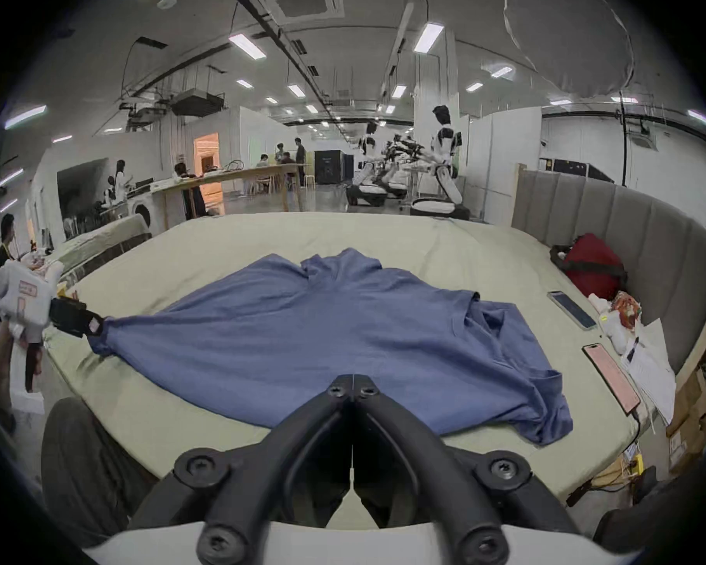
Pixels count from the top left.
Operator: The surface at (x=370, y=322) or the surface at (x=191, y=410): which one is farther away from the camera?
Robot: The surface at (x=370, y=322) is further.
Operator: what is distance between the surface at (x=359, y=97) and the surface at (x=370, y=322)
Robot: About 30.1 feet apart.
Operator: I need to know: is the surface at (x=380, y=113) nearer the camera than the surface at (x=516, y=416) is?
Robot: No.
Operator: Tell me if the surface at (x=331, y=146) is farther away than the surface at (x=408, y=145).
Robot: Yes.
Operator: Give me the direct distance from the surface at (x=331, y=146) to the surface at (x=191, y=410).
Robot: They're about 28.2 feet apart.
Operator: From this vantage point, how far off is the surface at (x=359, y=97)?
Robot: Roughly 20.8 feet from the viewpoint.
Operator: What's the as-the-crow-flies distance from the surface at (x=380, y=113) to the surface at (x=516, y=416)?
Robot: My estimate is 30.1 feet.
